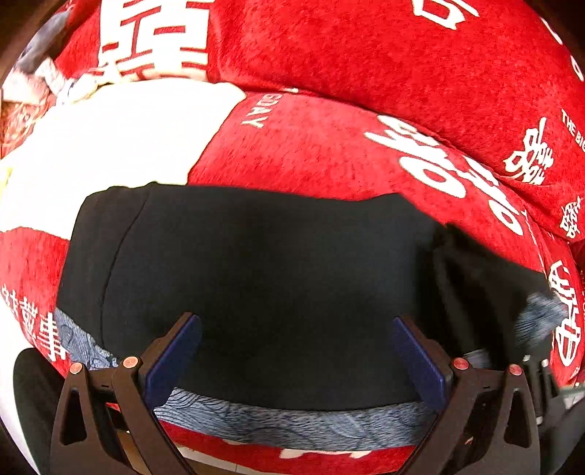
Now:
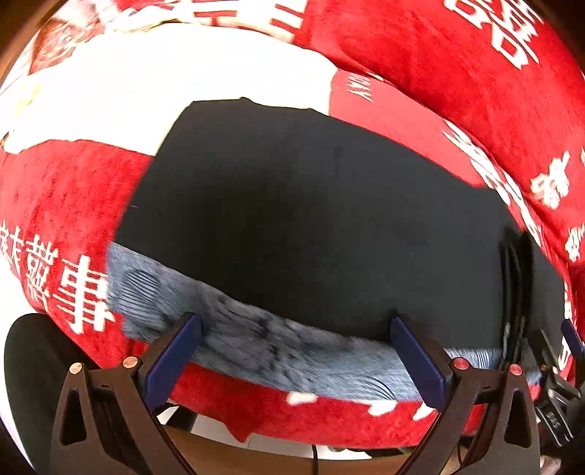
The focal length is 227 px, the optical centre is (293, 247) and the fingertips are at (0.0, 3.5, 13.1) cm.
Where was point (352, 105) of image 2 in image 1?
[231, 143]
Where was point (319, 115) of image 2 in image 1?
[158, 188]
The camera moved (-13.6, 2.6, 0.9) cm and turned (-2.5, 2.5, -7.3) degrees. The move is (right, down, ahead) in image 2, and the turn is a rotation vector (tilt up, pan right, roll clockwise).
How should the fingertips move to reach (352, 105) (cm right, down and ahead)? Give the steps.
In image 1: (231, 143)
Lens distortion: too large to triangulate
Estimated depth ≈ 22.3 cm
Right of the camera ≈ 7.0 cm
Down from the camera ≈ -16.8 cm
From the fingertips = (right, down, depth) − fingertips = (7.0, -16.8, 22.3) − (0.0, 3.5, 13.1) = (7.0, -20.3, 9.2) cm
Between the fingers? no
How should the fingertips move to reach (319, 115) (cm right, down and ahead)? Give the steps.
In image 1: (158, 188)
Lens distortion: too large to triangulate
Estimated depth ≈ 15.0 cm
Right of the camera ≈ 2.0 cm
Down from the camera ≈ -10.1 cm
From the fingertips = (right, down, depth) − fingertips = (2.0, -10.1, 15.0) − (0.0, 3.5, 13.1) = (2.0, -13.6, 1.9) cm
Between the fingers? no
